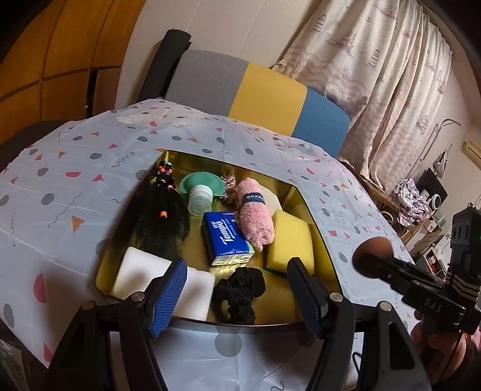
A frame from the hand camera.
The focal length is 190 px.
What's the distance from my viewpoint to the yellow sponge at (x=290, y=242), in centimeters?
Roughly 25.8 centimeters.

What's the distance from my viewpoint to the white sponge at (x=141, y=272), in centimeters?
Roughly 15.6 centimeters.

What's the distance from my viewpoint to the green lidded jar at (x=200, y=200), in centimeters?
Roughly 26.3 centimeters.

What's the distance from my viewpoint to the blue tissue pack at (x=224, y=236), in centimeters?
Roughly 23.2 centimeters.

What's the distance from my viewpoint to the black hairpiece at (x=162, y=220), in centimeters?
Roughly 19.2 centimeters.

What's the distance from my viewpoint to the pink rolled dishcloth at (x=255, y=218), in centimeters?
Roughly 23.9 centimeters.

